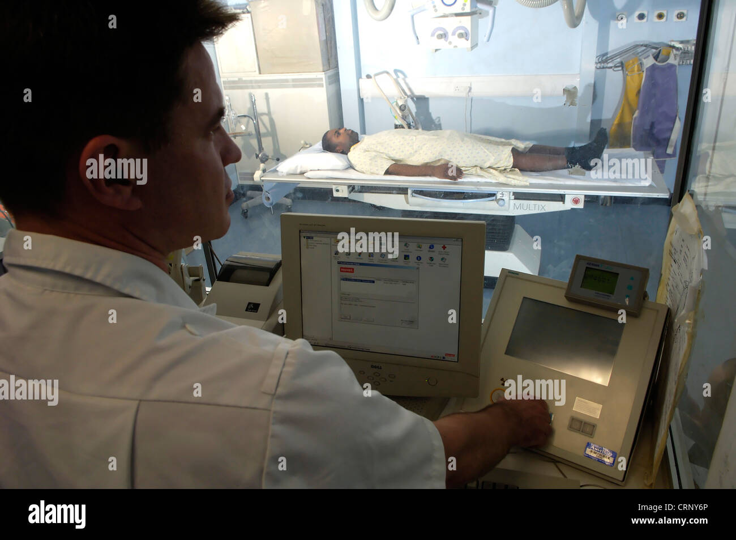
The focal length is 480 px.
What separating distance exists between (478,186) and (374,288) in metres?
1.65

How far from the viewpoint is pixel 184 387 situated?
52 centimetres

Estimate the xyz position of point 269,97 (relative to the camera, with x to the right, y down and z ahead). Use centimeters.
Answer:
(-53, -93, 259)

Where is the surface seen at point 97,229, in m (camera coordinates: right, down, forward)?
(-0.34, -0.05, 0.60)

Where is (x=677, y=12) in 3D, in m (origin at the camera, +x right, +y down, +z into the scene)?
(1.37, -1.14, 2.14)

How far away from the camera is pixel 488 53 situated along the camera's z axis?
97.8 inches

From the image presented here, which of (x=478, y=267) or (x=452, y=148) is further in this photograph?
(x=452, y=148)

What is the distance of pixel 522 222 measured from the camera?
2648 millimetres

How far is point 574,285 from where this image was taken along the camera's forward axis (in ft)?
3.29

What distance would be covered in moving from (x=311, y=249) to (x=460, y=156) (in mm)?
1800

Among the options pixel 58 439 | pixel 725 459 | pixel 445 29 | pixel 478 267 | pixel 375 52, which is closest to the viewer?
pixel 58 439

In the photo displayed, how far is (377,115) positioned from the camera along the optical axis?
281cm

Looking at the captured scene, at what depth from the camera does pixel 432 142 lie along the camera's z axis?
2672 mm

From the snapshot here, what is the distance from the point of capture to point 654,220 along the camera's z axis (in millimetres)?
2346

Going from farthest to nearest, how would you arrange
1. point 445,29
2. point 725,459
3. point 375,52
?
point 375,52 → point 445,29 → point 725,459

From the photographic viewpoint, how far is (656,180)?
2.34 m

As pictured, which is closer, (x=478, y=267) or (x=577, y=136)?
(x=478, y=267)

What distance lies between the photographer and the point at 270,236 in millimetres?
2707

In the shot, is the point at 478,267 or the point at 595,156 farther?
the point at 595,156

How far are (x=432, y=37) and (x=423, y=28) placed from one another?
6cm

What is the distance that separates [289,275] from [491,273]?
1.66 m

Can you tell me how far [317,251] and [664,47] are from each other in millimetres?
2088

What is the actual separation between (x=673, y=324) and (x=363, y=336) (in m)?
0.60
